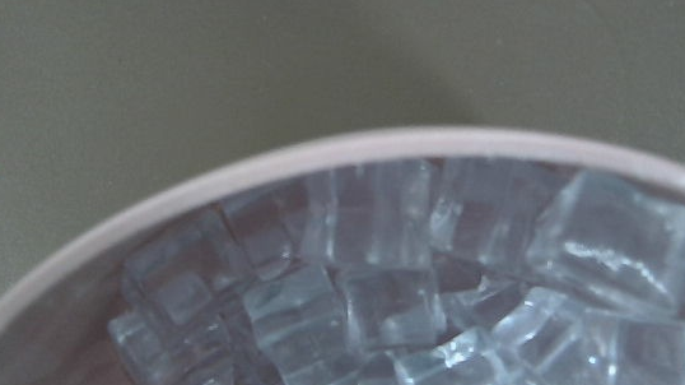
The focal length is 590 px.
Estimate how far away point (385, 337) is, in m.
0.15
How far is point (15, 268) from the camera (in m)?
0.19
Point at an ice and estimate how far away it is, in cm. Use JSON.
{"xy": [613, 242], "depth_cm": 14.9}
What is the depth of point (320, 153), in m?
0.18
